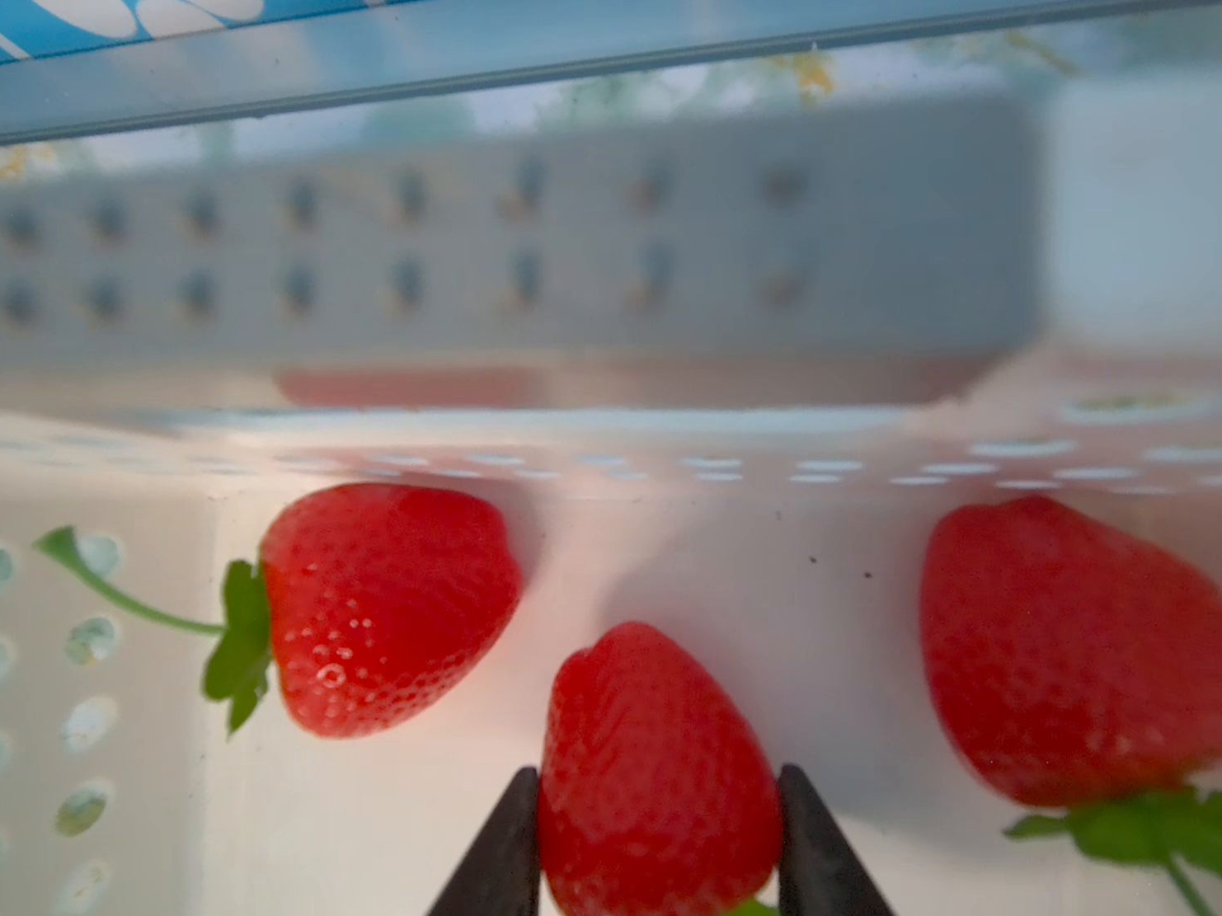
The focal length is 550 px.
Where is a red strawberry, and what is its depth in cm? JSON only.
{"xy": [656, 785], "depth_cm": 8.0}
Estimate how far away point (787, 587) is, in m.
0.103
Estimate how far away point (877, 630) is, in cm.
10.1
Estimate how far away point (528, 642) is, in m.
0.111
